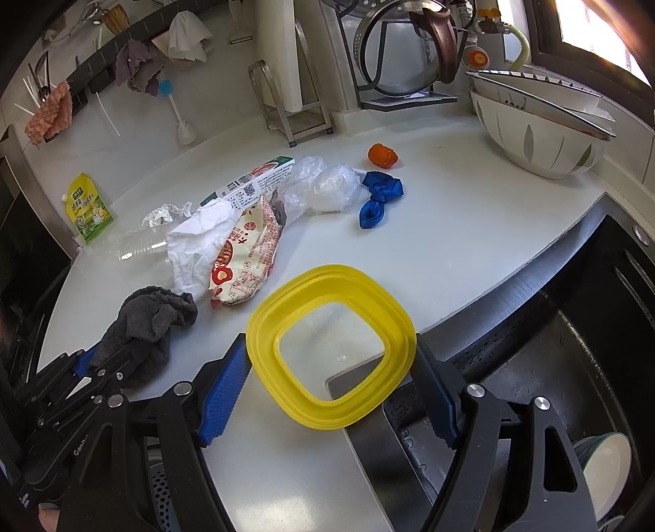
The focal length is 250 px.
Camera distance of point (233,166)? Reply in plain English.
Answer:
Roughly 0.398 metres.
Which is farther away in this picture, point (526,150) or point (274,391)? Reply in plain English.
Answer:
Farther: point (526,150)
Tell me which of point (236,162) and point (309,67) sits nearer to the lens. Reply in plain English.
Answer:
Point (309,67) is closer.
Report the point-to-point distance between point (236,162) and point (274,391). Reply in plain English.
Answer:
About 0.427 metres.
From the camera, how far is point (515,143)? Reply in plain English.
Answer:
Depth: 0.191 metres.
